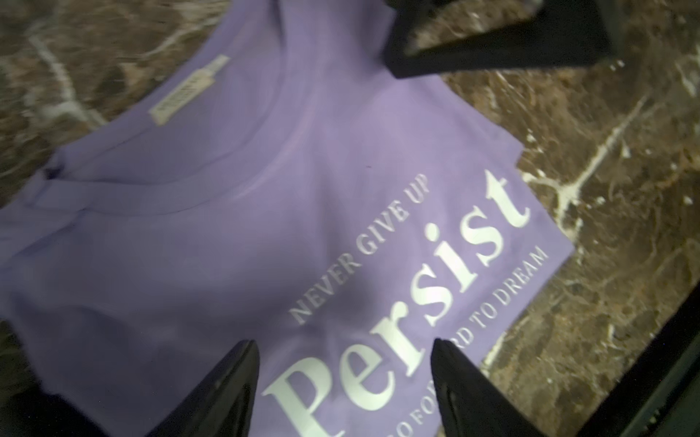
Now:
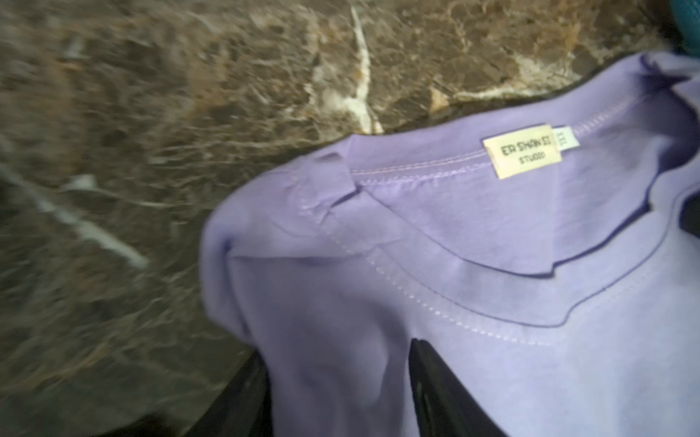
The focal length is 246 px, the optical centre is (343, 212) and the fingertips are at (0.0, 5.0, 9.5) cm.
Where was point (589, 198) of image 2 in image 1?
[248, 87]
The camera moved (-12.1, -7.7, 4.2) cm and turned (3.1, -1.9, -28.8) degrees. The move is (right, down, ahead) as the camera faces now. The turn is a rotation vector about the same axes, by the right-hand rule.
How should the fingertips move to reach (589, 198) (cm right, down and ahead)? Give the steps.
Match in image 1: (248, 87)
Lens distortion: small
With the camera's turn undone = (248, 87) rotated by (-3.1, 1.9, 28.8) degrees = (325, 77)
Shift in x = 325 − 589 = -264 px
Pixels from centre = 325 − 343 = -18 px
Depth = (focal length × move right − pixels from centre × move ahead) / shift = (246 × (-12.1) − (-18) × 4.2) / (-264) = (-2976.6 − (-75.6)) / (-264) = -2901 / (-264) = 11.0 cm
Right of the camera = (x − centre x) × depth / focal length = (589 − 343) × 11.0 / 246 = 11.0 cm
Down from the camera = (y − centre y) × depth / focal length = (198 − 212) × 11.0 / 246 = -0.6 cm
From the fingertips = (right, down, depth) − fingertips = (11.0, -0.6, 11.0) − (0.0, 5.0, 9.5) = (11.0, -5.6, 1.5) cm
If I closed now, would that point be between the fingertips? no
